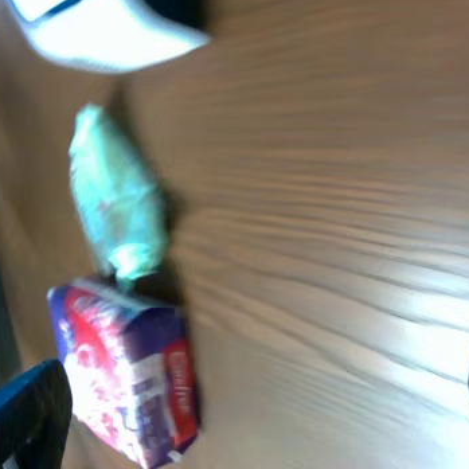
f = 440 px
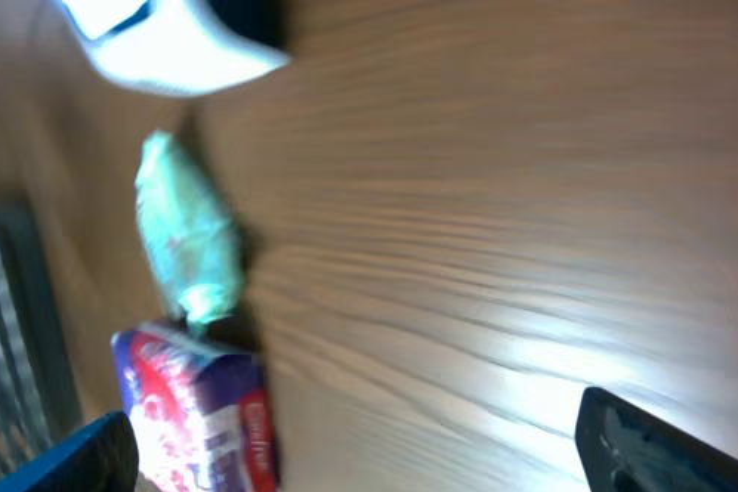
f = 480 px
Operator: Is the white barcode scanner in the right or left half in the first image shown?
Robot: Left
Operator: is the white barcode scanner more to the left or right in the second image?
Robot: Left
